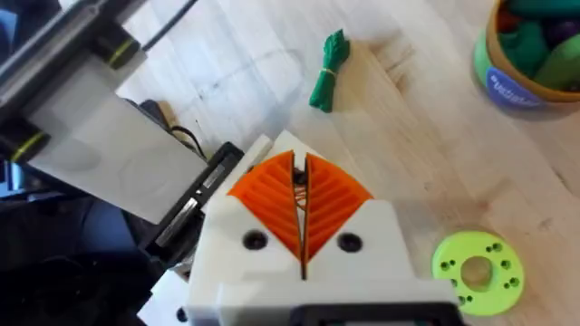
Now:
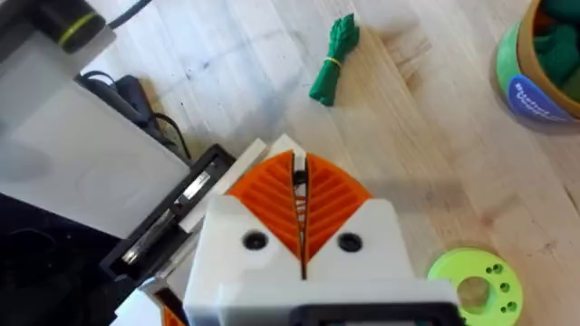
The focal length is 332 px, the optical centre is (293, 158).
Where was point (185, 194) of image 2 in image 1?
[204, 184]
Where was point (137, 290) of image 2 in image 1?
[168, 270]
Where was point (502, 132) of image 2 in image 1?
[488, 122]
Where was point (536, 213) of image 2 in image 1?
[528, 194]
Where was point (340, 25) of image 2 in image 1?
[331, 40]
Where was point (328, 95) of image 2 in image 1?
[326, 102]
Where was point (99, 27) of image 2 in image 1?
[136, 50]
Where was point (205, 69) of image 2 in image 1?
[215, 89]
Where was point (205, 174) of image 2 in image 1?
[220, 166]
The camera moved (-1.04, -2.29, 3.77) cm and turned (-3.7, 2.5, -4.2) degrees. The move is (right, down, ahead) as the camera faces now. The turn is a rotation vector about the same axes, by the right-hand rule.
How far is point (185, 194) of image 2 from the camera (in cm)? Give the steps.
Same point in image 1: (204, 184)
Lens distortion: small
Without the rotation = (204, 184) rotated by (3.7, -2.5, 4.2) degrees = (188, 156)
Disparity in y = 156 - 194 = -38 px
Pixels from centre = 156 - 158 = -2 px
Depth = (focal length · move down - pixels from centre · move ahead) / disparity = (332 · (-2.29) - (-2) · 3.77) / (-38) = (-760.28 - (-7.54)) / (-38) = -752.74 / (-38) = 19.8 cm
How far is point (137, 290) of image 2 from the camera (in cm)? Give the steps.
Same point in image 1: (168, 270)
Lens distortion: small
Without the rotation = (168, 270) rotated by (3.7, -2.5, 4.2) degrees = (147, 238)
Disparity in y = 238 - 290 = -52 px
Pixels from centre = 238 - 158 = 80 px
Depth = (focal length · move down - pixels from centre · move ahead) / disparity = (332 · (-2.29) - 80 · 3.77) / (-52) = (-760.28 - 301.6) / (-52) = -1061.88 / (-52) = 20.4 cm
